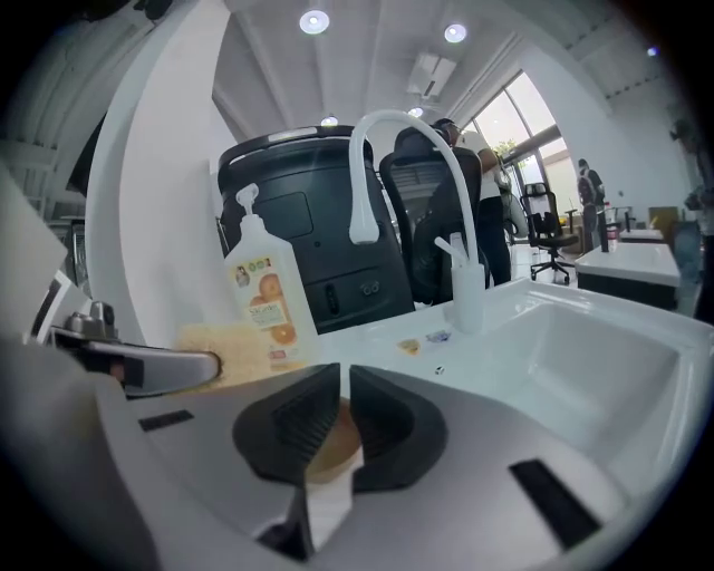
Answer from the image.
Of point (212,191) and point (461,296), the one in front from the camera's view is point (461,296).
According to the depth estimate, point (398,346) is 0.279 metres from the camera.
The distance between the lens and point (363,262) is 0.471 metres.
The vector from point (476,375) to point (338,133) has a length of 0.643 metres.
